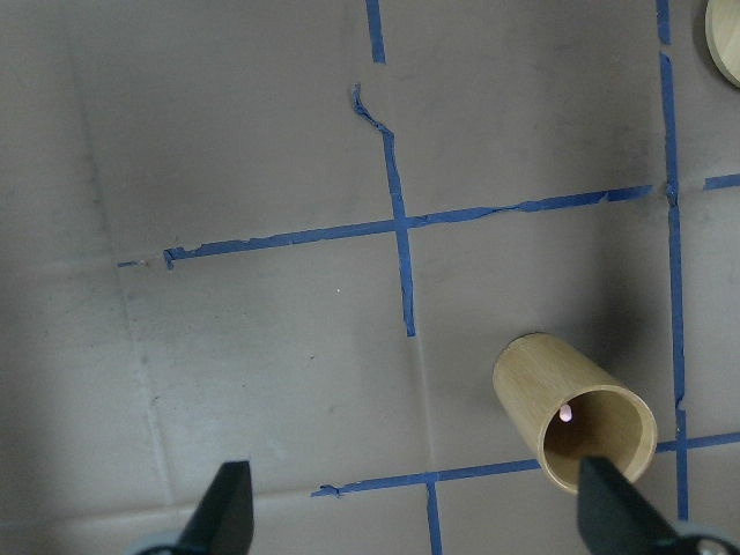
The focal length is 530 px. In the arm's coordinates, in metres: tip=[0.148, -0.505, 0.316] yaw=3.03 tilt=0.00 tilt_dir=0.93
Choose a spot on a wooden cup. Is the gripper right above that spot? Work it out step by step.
Wooden cup: pixel (540, 375)
Where the gripper would land: (388, 308)
Offset right in the image ≈ 0.111 m
Offset up in the image ≈ -0.041 m
Image right, in the arm's axes = (cos(yaw), sin(yaw)) = (cos(3.03), sin(3.03)) = (-0.994, 0.111)
Image up, in the arm's axes = (-sin(yaw), cos(yaw)) = (-0.111, -0.994)
Move = offset right × image right + offset up × image up = 0.111 × (-0.994, 0.111) + (-0.041) × (-0.111, -0.994) = (-0.106, 0.053) m
New position = tip + move = (0.148, -0.505) + (-0.106, 0.053) = (0.042, -0.452) m
Length of the move = √((-0.106)² + 0.053²) = 0.119 m
Lined up (within 0.02 m)? 0.119 ≥ 0.02, so no
